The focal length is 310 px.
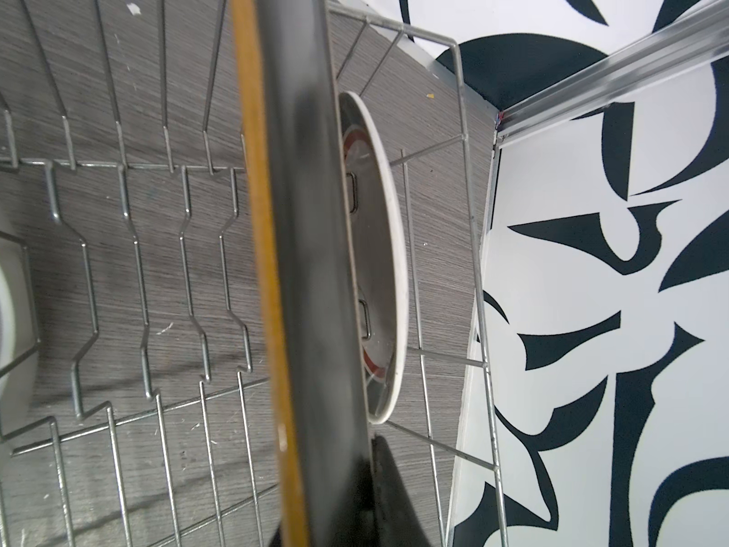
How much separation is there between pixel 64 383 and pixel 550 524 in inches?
18.10

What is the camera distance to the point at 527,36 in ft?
1.166

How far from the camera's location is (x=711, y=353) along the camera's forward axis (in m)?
0.274

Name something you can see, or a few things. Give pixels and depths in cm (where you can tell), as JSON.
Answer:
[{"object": "black square plate", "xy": [309, 237]}, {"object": "metal frame post", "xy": [640, 71], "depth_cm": 34.6}]

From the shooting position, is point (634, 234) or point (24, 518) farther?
point (634, 234)

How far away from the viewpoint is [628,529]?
0.954 feet

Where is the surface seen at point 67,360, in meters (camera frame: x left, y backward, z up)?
(0.189, -0.183, -0.052)

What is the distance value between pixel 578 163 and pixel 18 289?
1.709 feet

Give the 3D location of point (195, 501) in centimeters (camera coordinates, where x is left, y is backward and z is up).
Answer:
(12.7, -22.0, -15.9)

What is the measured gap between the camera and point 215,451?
0.229m

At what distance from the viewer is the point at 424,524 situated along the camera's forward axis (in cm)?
34.0

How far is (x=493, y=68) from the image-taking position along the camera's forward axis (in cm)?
40.0

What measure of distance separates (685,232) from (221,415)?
0.439 meters

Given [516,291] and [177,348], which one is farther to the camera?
[516,291]

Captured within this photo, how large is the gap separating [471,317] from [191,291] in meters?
0.316

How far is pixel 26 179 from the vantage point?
17.5 centimetres

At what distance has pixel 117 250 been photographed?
19.9 cm

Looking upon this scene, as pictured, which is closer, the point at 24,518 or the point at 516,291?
the point at 24,518
